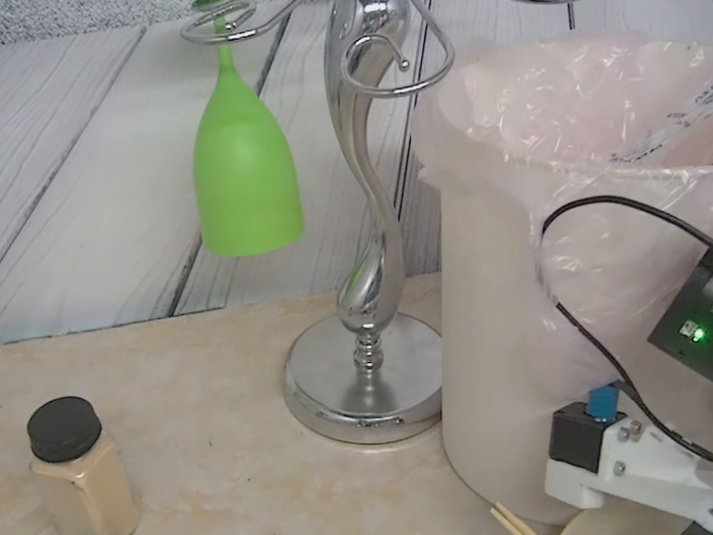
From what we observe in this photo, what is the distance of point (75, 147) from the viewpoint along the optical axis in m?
0.58

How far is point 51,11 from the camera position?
21.21 inches

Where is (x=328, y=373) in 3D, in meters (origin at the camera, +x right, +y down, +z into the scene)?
(-0.024, 0.084, 0.552)

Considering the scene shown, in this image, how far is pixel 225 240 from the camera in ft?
1.66

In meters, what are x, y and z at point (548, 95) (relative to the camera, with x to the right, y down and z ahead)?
(0.115, -0.094, 0.447)

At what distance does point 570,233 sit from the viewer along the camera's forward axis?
31.9cm

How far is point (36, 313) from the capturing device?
624 millimetres

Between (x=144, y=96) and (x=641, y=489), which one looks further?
(x=144, y=96)

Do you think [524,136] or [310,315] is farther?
[310,315]

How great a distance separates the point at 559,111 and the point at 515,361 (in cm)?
15.2

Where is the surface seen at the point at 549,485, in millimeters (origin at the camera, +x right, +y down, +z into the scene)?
(102, 111, 364)

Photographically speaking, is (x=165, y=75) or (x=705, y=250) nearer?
(x=705, y=250)

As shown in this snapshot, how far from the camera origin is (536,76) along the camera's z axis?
44.7cm

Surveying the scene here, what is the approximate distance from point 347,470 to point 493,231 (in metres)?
0.21

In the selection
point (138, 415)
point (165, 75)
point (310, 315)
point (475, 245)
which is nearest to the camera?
point (475, 245)

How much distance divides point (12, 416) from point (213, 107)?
293mm

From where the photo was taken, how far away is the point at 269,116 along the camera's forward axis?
494mm

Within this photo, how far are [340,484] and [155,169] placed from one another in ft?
1.02

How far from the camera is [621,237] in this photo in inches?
12.41

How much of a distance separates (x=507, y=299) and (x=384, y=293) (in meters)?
0.16

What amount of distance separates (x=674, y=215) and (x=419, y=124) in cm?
14.0

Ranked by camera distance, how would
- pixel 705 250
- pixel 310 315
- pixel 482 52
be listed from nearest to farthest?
pixel 705 250 → pixel 482 52 → pixel 310 315

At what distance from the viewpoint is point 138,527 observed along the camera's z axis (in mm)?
446
